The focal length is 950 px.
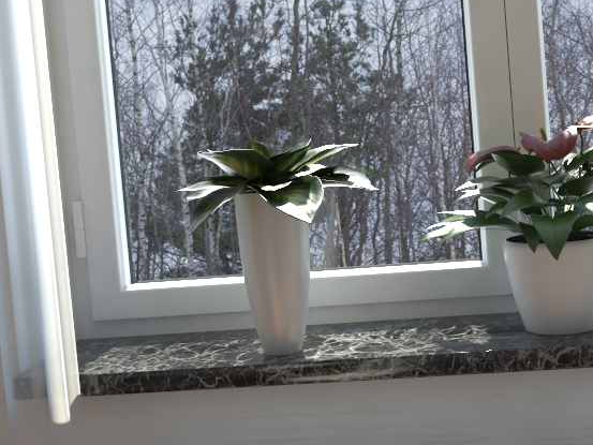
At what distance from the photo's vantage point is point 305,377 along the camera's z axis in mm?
1336

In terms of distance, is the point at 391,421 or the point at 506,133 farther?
the point at 506,133

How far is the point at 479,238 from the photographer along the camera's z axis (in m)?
1.56

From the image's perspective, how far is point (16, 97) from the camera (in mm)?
1334

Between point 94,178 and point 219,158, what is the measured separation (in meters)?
0.40

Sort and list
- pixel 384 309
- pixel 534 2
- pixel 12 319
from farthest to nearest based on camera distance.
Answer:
1. pixel 384 309
2. pixel 534 2
3. pixel 12 319

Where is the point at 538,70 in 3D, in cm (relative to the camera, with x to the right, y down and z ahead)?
(39, -24, 148)

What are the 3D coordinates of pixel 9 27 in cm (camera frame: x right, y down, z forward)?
(-39, -27, 132)

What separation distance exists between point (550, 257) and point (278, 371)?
1.35ft

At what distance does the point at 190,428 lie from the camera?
140cm

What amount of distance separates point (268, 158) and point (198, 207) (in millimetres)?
119

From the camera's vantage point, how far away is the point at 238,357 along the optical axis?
1.40m

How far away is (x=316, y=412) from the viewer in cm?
137

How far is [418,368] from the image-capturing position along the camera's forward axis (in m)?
1.31

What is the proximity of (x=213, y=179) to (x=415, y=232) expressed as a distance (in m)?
0.40

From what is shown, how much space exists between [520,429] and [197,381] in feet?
1.50

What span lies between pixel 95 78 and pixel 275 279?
501 mm

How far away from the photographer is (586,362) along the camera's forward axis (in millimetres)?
1275

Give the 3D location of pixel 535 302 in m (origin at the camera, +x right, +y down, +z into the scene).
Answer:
(0.34, 0.11, 1.34)

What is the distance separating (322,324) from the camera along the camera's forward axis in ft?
5.21

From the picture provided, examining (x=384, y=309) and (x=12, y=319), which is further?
(x=384, y=309)

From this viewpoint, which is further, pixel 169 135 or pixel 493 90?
pixel 169 135

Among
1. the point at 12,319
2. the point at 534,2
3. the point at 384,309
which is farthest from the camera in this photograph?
the point at 384,309
